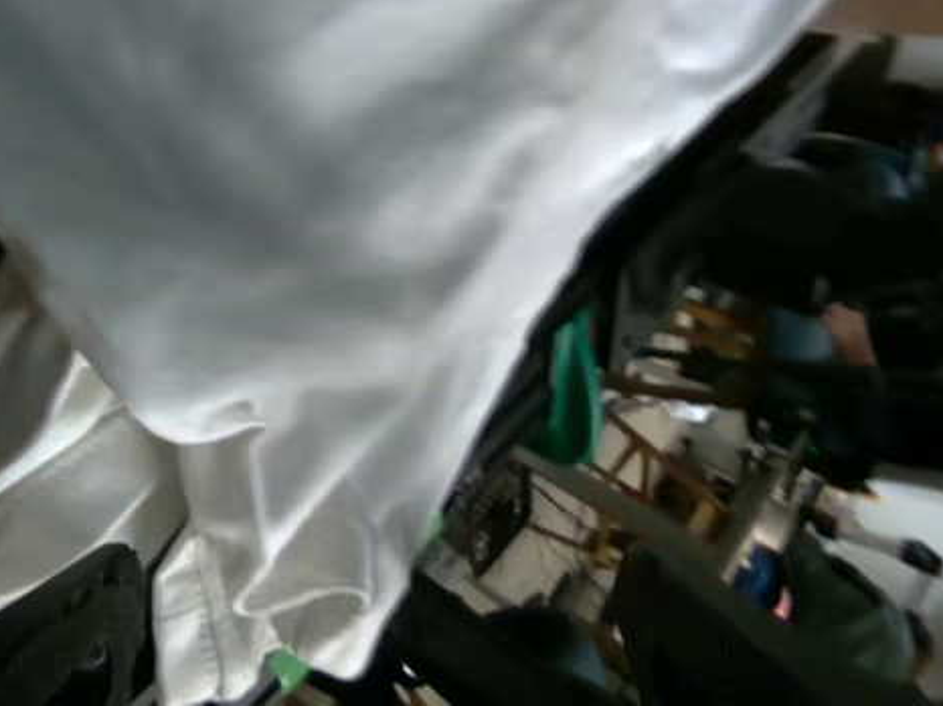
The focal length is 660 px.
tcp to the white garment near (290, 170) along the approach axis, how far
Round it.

I'd say 5 centimetres.

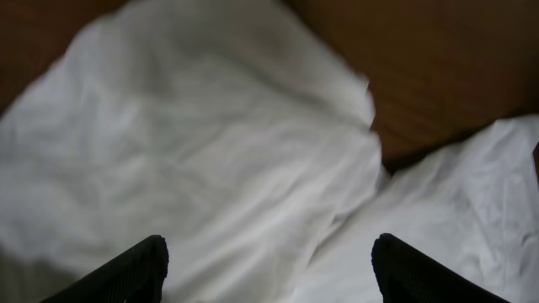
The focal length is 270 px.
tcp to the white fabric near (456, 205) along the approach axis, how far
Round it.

I'd say 16 centimetres.

